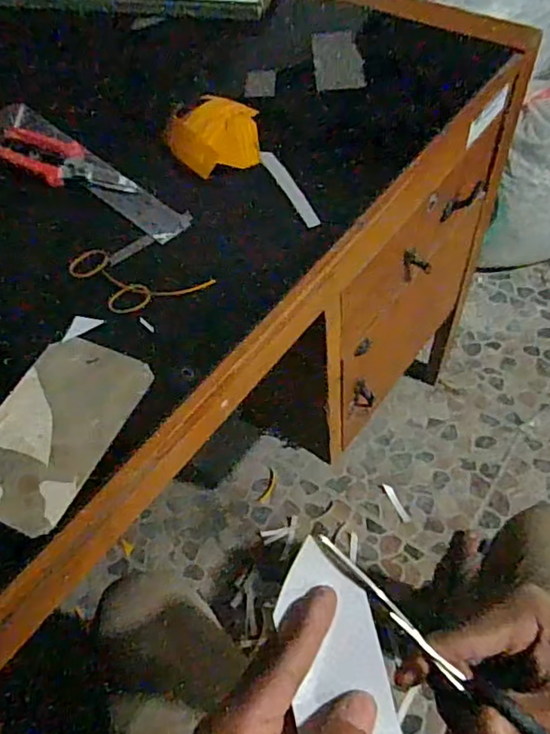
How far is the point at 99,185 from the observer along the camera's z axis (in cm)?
57.5

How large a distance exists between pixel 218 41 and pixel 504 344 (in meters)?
0.930

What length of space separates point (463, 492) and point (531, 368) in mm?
345

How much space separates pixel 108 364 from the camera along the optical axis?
46.2 cm

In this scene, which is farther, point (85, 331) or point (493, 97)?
point (493, 97)

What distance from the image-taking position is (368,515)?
3.724 ft

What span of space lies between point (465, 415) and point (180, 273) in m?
0.881

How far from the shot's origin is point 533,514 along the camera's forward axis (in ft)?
2.053

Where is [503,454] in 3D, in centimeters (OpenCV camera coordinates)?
(46.7, 17.8, 117.1)

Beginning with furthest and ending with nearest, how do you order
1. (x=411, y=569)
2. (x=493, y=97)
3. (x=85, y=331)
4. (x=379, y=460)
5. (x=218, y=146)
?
(x=379, y=460) > (x=411, y=569) > (x=493, y=97) > (x=218, y=146) > (x=85, y=331)

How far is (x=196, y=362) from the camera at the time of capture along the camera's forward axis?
18.09 inches

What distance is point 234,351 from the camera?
466 mm

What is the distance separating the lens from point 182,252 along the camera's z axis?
0.525 m

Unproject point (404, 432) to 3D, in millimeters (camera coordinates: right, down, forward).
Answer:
(276, 140, 1220)

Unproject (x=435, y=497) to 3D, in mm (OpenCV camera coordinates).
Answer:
(320, 261, 1147)

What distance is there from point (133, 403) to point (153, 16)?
533 mm

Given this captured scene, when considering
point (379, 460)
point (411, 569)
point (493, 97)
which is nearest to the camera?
point (493, 97)

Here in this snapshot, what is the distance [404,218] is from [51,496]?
45.1 centimetres

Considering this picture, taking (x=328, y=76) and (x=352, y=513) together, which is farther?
(x=352, y=513)

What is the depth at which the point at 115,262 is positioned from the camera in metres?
0.521

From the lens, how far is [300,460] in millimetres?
1203

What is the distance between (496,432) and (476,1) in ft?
2.806

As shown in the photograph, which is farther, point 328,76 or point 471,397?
point 471,397
